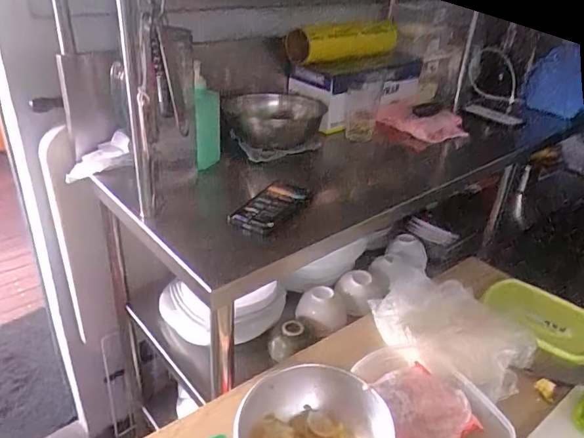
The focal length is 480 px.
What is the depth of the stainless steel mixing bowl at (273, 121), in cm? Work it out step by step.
Opposite edges: (221, 110), (327, 110)
Real span ≈ 24.8 cm
Span in the image = 327 - 221 = 106 px
Distance from the camera = focal length * real span / span in the image = 480 * 24.8 / 106 = 112.3 cm
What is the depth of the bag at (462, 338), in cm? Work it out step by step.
Opposite edges: (388, 292), (528, 365)
Real span ≈ 25.8 cm
Span in the image = sqrt((528 - 388)^2 + (365 - 292)^2) = 158 px
Distance from the camera = focal length * real span / span in the image = 480 * 25.8 / 158 = 78.4 cm
